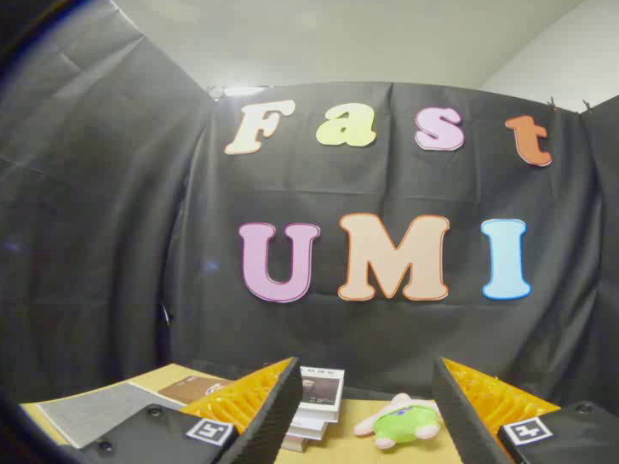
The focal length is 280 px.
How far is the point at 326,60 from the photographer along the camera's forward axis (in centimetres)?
200.7

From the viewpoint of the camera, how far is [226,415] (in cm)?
8.3

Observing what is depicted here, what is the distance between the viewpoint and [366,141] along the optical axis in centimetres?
107.6

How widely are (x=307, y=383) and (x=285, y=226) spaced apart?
64.6cm

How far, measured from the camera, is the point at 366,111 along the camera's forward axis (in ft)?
3.671

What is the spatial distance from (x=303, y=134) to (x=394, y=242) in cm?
66.1

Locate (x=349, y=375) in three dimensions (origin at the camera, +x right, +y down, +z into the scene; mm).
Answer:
(116, 581, 867)

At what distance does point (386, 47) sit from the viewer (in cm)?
178.8

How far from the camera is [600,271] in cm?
60.8

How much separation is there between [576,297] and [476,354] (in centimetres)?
46.1

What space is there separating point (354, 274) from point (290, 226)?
0.315m

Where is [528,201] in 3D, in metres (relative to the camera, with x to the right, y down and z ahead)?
(0.807, -0.156, 0.813)

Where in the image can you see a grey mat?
(97, 413)

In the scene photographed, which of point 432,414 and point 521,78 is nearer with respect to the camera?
point 432,414

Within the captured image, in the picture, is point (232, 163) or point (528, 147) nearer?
point (528, 147)

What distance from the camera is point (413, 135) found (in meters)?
1.027

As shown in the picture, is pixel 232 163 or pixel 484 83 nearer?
pixel 232 163

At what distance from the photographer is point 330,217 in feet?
3.365
